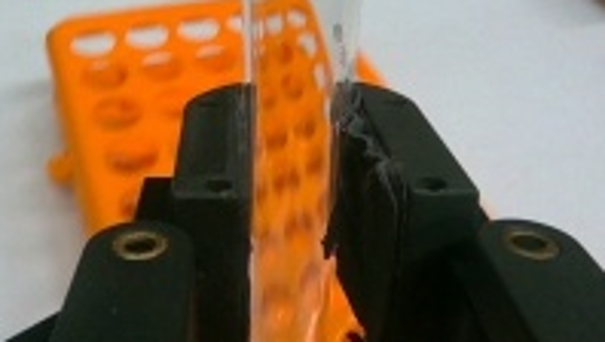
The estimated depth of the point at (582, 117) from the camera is 13.8 inches.
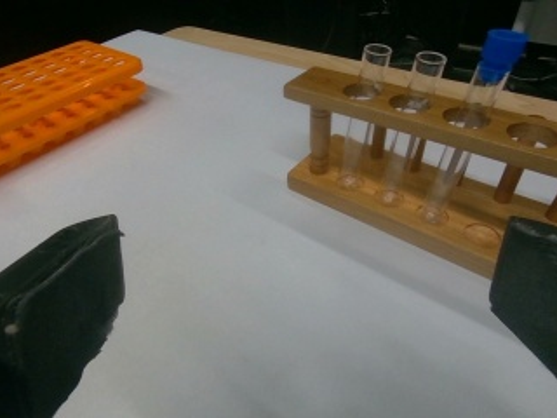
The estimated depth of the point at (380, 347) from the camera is 7.7 inches.
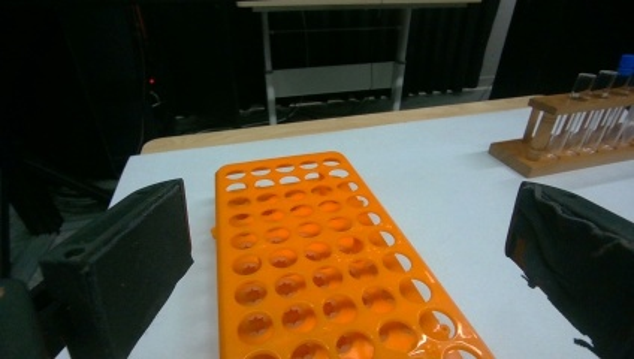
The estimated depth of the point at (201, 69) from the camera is 66.0 inches.
